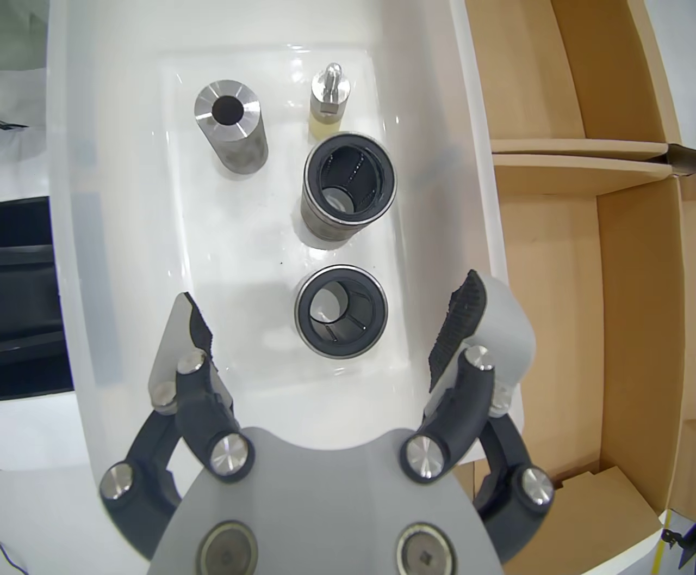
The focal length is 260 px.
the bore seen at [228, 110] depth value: 15 centimetres
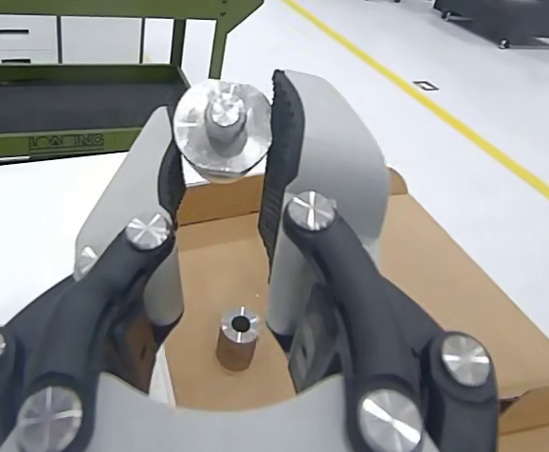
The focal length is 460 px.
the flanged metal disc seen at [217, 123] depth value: 11 centimetres
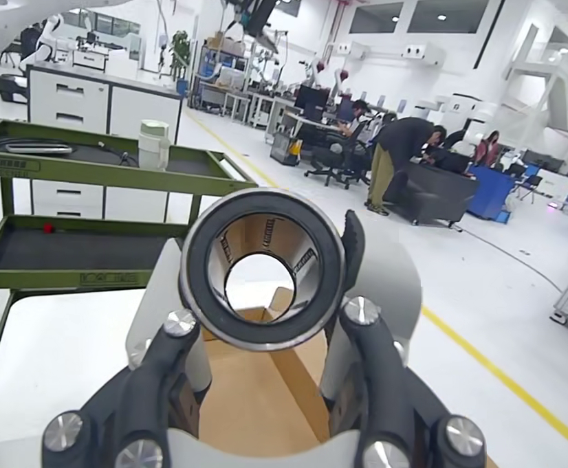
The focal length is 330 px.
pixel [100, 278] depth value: 94 centimetres
